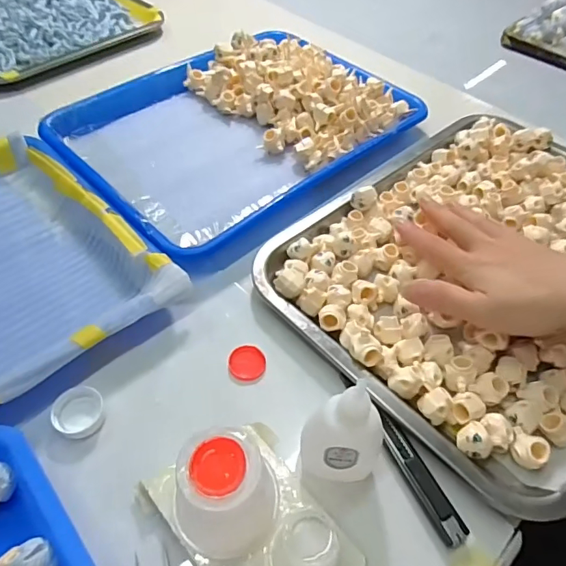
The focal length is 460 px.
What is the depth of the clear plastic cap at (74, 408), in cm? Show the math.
Endpoints: (50, 412), (104, 412)
Actual span ≈ 3.4 cm
Apparent span = 104 − 50 = 54 px
Distance = focal length × actual span / apparent span = 460 × 3.4 / 54 = 29.0 cm
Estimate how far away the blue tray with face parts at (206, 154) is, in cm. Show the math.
Endpoints: (158, 250), (402, 88)
Actual span ≈ 29.6 cm
Apparent span = √((402 − 158)² + (250 − 88)²) = 293 px
Distance = focal length × actual span / apparent span = 460 × 29.6 / 293 = 46.5 cm
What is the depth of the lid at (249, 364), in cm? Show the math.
Endpoints: (227, 364), (266, 364)
Actual span ≈ 2.7 cm
Apparent span = 266 − 227 = 39 px
Distance = focal length × actual span / apparent span = 460 × 2.7 / 39 = 31.8 cm
